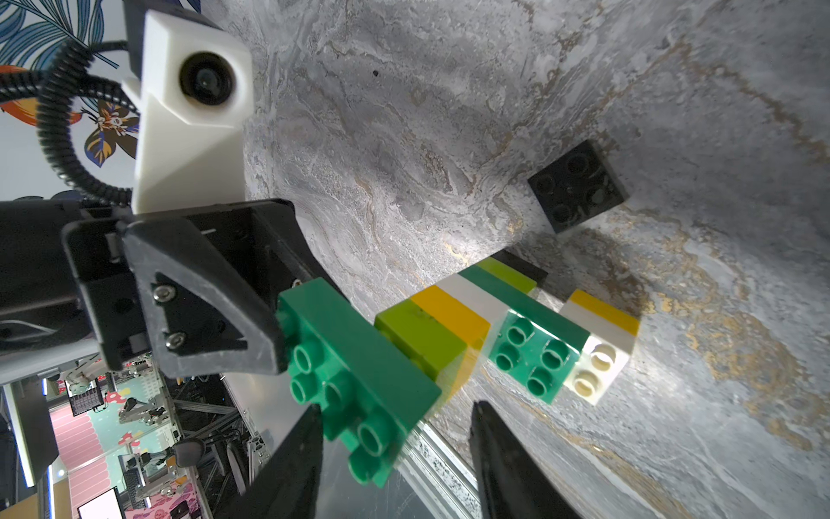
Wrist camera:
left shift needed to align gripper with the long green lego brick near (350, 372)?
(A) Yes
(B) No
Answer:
A
